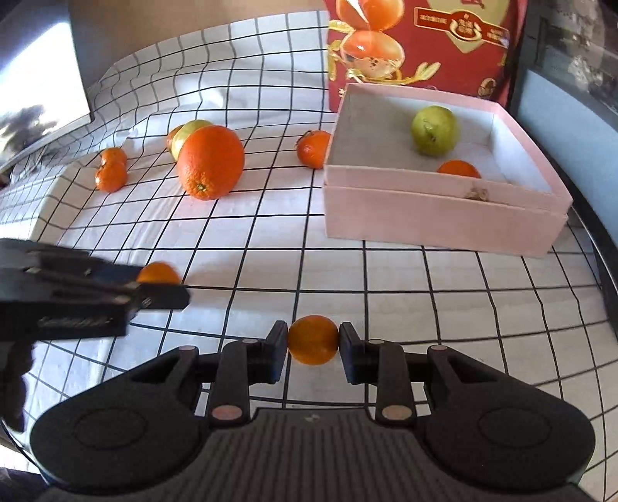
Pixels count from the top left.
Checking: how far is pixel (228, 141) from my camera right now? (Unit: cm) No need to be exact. Estimated at 25 cm.
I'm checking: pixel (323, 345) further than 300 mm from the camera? no
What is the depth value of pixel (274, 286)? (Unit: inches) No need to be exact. Somewhere near 8 in.
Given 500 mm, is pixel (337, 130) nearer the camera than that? yes
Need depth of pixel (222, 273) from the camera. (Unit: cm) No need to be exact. Pixel (222, 273) sits about 22 cm away.
